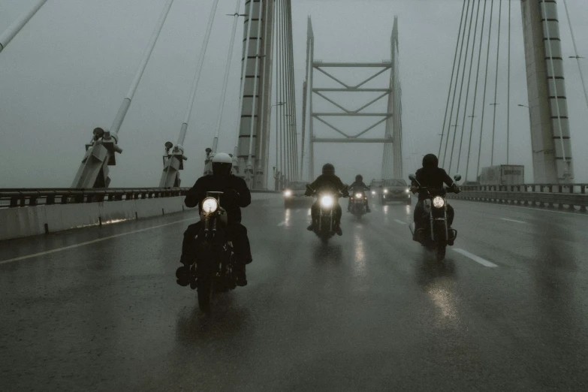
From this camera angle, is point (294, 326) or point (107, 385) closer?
point (107, 385)

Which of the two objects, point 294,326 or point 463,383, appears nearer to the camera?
point 463,383

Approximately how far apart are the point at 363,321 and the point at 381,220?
13690 mm

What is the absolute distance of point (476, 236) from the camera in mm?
12344

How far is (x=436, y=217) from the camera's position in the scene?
8789mm

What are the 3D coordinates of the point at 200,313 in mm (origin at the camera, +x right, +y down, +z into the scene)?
(-813, 1017, 5297)

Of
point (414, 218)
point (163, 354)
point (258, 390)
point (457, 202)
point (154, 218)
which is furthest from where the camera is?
point (457, 202)

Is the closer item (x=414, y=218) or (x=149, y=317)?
(x=149, y=317)

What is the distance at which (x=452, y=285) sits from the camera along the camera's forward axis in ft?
21.7

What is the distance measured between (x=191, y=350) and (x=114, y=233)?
990cm

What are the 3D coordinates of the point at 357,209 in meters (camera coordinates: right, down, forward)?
(2.02, 0.42, 19.56)

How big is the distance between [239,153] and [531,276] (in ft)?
121

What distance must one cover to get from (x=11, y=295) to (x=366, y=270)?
4.14 meters

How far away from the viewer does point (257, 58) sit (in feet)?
146

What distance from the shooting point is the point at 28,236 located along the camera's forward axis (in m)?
13.1

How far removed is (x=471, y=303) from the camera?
222 inches

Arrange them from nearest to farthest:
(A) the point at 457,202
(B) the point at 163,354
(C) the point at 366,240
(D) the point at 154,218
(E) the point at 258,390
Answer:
(E) the point at 258,390
(B) the point at 163,354
(C) the point at 366,240
(D) the point at 154,218
(A) the point at 457,202

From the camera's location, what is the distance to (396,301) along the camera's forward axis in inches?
227

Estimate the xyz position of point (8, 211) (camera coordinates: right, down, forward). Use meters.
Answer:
(-5.86, 0.32, 12.56)

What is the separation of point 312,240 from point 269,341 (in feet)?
25.3

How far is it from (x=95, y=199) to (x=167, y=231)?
4.84m

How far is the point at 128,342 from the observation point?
4.32 metres

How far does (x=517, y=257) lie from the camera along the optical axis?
29.2 feet
